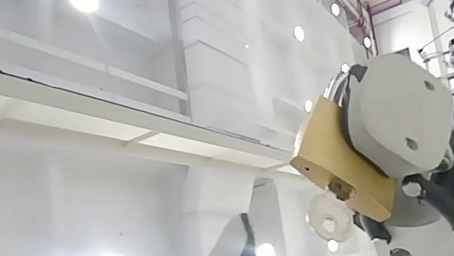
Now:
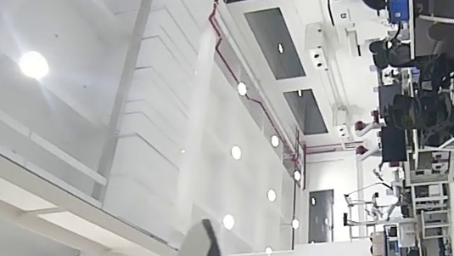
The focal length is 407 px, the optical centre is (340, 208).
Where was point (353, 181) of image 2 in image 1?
[426, 32]
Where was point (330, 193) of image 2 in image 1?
[405, 53]
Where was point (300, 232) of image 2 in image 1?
hidden
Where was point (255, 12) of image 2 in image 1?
out of view
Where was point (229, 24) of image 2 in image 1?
out of view
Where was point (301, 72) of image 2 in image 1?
out of view
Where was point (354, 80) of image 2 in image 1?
out of view
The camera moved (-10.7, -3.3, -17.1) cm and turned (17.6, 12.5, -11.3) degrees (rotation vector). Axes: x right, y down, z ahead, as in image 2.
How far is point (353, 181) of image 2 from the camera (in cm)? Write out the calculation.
Match in image 1: (426, 32)
Lens distortion: small
Without the rotation = (426, 32) rotated by (-17.6, -12.5, 11.3) degrees = (351, 179)
Disparity in x = 351 - 353 = -2 px, too small to triangulate
Depth by eye ≈ 791.5 cm
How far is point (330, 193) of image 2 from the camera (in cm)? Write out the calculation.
Match in image 1: (405, 53)
Lens distortion: small
Without the rotation = (405, 53) rotated by (-17.6, -12.5, 11.3) degrees = (329, 192)
Disparity in x = 329 - 330 = -1 px, too small to triangulate
Depth by eye ≈ 811.2 cm
